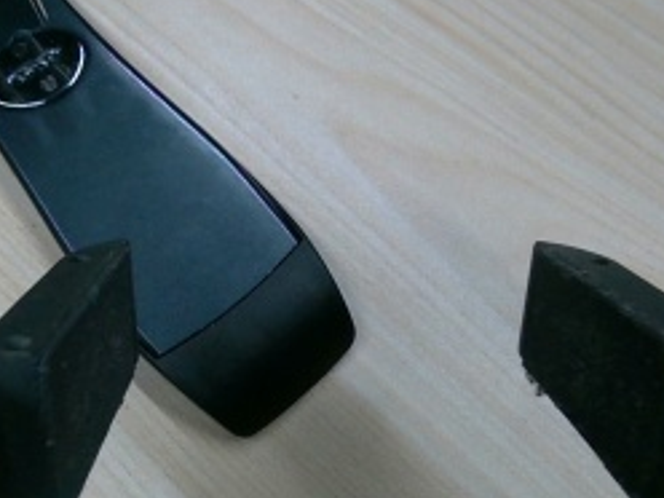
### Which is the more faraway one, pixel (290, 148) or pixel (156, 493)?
pixel (290, 148)

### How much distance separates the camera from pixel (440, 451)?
14.3 cm

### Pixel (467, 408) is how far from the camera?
14.7 cm

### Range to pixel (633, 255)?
16.7 cm

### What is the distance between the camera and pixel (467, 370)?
15.0 cm

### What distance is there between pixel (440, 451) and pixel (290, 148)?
8.9 cm

